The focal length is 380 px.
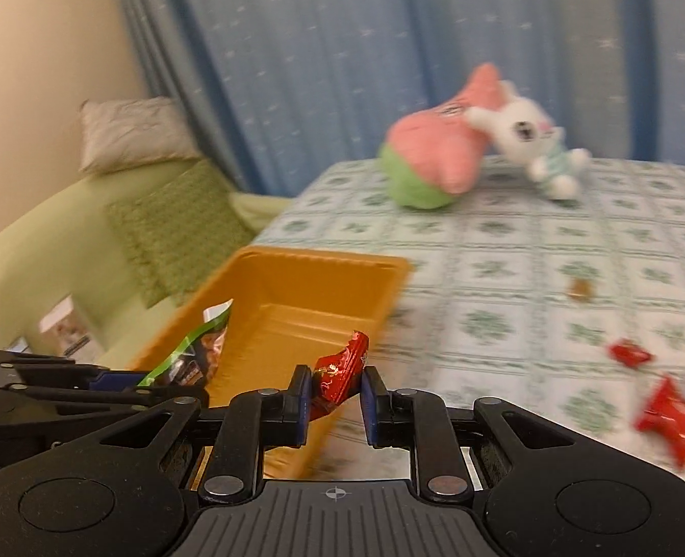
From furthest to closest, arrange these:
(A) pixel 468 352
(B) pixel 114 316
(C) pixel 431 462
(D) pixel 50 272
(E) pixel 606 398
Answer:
1. (B) pixel 114 316
2. (D) pixel 50 272
3. (A) pixel 468 352
4. (E) pixel 606 398
5. (C) pixel 431 462

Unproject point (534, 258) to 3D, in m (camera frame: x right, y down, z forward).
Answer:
(0.225, -0.024, 0.408)

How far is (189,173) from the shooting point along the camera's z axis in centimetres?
121.0

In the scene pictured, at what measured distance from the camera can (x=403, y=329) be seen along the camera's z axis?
37.8 cm

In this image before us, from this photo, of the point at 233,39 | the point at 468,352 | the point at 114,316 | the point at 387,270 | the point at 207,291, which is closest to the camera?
the point at 468,352

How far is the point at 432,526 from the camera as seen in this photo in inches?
1.86

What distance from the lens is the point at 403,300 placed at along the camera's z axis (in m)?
0.41

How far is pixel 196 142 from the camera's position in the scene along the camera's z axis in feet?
4.27

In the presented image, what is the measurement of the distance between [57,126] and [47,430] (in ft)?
5.16

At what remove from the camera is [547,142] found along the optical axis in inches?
18.27

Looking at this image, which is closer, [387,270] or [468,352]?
[468,352]

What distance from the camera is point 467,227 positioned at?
1.615ft

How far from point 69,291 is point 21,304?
18.2 cm

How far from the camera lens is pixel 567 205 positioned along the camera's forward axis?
1.574ft

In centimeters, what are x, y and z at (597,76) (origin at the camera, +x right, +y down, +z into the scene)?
(47.0, -37.2, 51.4)

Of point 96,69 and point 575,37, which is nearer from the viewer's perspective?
point 575,37

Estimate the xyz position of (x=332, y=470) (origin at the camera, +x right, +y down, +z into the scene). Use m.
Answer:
(-0.007, 0.149, 0.272)

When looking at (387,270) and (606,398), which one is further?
(387,270)

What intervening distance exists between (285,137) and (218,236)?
1.315 feet

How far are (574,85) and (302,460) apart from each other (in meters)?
0.78

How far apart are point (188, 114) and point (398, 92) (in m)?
0.87

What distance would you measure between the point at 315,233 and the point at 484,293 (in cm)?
28.1

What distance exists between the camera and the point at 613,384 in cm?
25.6
